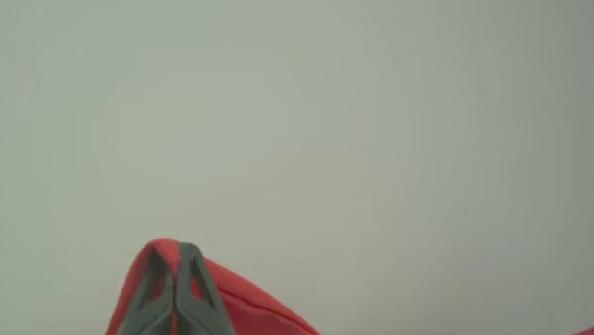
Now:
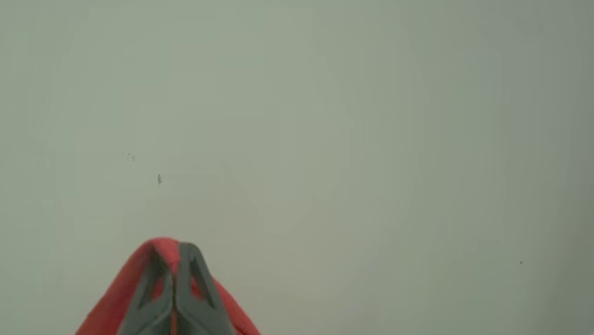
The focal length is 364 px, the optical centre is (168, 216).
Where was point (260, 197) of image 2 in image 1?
[326, 297]
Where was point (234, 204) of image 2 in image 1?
[292, 305]
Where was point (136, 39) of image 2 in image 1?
[176, 107]
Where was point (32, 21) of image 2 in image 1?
[50, 90]
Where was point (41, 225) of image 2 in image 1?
[54, 330]
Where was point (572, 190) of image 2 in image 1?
out of view
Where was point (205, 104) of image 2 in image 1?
[260, 185]
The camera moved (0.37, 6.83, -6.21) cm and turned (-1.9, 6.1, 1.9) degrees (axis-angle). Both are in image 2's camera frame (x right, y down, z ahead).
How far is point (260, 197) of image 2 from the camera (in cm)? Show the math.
In image 1: (326, 297)
Lens distortion: small
Corrected for the turn = (326, 297) rotated by (1.9, -6.1, -1.9) degrees = (283, 277)
Shift in y = 277 − 197 = 80 px
Pixels from centre = 277 − 216 = 61 px
Depth = (focal length × move down − pixels from centre × move ahead) / shift = (364 × 6.83 − 61 × (-6.21)) / 80 = (2486.12 − (-378.81)) / 80 = 2864.93 / 80 = 35.8 cm
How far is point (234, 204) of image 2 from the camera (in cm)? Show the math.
In image 1: (292, 305)
Lens distortion: small
Corrected for the turn = (292, 305) rotated by (1.9, -6.1, -1.9) degrees = (252, 286)
Shift in y = 286 − 204 = 82 px
Pixels from centre = 286 − 216 = 70 px
Depth = (focal length × move down − pixels from centre × move ahead) / shift = (364 × 6.83 − 70 × (-6.21)) / 82 = (2486.12 − (-434.7)) / 82 = 2920.82 / 82 = 35.6 cm
